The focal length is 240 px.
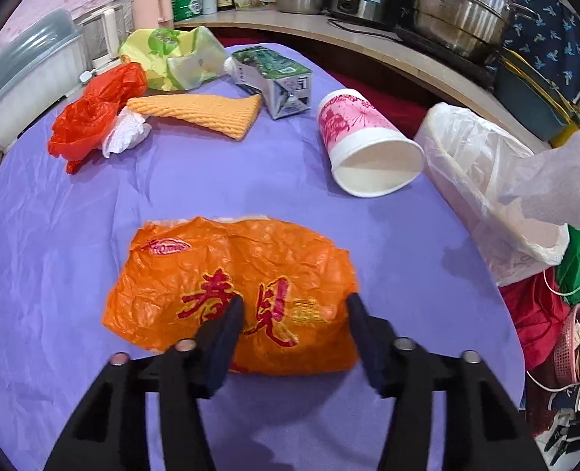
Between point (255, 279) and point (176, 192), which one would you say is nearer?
point (255, 279)

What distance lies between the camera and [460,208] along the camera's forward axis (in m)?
0.179

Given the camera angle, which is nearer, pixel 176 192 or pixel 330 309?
pixel 330 309

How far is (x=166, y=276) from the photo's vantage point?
107mm

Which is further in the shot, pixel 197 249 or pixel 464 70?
pixel 464 70

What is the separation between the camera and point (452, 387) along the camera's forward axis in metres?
0.055

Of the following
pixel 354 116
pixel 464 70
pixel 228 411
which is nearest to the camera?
pixel 228 411

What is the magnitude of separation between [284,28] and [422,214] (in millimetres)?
508

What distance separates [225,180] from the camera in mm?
175

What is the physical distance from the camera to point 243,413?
0.323 feet

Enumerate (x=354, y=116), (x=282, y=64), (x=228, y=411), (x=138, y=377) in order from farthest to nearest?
1. (x=282, y=64)
2. (x=354, y=116)
3. (x=228, y=411)
4. (x=138, y=377)

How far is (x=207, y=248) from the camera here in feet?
0.379

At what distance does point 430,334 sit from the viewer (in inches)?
5.00

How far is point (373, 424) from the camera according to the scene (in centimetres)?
9.8

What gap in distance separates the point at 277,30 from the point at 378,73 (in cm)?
25.4

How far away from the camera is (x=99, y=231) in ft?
0.463

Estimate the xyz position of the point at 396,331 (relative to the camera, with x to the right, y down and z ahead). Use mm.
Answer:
(65, 59, 128)

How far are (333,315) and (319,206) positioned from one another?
8.5 cm

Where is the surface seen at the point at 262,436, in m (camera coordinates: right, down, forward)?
(-0.015, 0.105, 0.092)

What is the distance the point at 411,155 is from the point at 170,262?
0.175m

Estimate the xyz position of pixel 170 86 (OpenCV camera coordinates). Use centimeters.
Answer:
(-14.4, -17.9, 22.2)

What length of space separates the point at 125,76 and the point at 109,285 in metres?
0.235

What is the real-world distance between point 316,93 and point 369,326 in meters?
0.278
